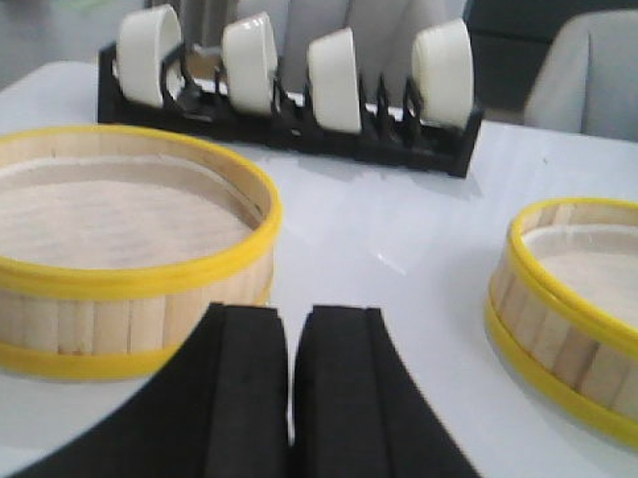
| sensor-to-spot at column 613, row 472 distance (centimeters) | 36.0 |
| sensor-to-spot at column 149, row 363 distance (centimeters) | 35.8 |
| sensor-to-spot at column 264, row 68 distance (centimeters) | 66.0 |
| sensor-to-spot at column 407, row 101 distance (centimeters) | 75.8 |
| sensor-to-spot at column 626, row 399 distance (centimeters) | 36.9 |
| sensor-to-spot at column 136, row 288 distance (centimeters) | 33.2 |
